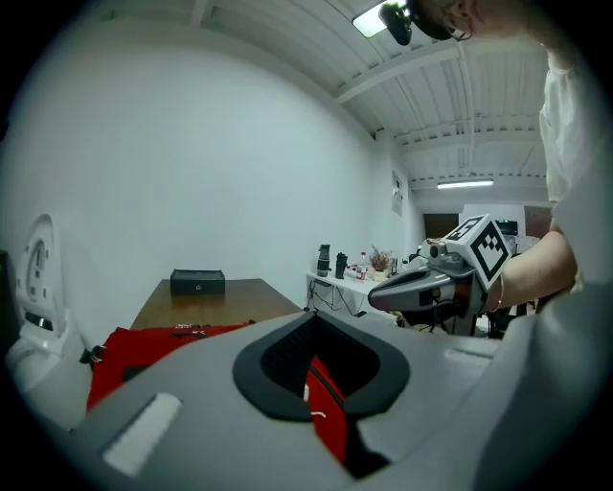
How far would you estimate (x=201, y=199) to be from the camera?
2.150 ft

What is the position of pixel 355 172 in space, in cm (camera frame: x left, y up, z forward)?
(-52.9, 83.2, 151.4)

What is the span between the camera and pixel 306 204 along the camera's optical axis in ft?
3.66

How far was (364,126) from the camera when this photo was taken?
171.8 cm

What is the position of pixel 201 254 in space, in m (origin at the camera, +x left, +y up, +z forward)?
(0.587, -0.055, 0.678)

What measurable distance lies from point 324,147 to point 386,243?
4.349 feet

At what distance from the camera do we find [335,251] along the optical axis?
4.527 feet

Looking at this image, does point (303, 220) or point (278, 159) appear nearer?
point (278, 159)

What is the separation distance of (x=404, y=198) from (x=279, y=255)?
228.7 centimetres

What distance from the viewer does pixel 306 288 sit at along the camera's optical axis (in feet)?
3.86

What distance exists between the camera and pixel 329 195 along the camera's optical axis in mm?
1272

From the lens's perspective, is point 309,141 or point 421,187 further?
point 421,187

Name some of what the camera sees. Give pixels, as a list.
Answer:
- bag [144,350]

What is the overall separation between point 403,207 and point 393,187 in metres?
0.55

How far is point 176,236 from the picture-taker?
58.7cm

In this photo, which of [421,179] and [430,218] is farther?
[430,218]

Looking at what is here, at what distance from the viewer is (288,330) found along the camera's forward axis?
0.262ft

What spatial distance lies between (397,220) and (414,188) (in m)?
2.29
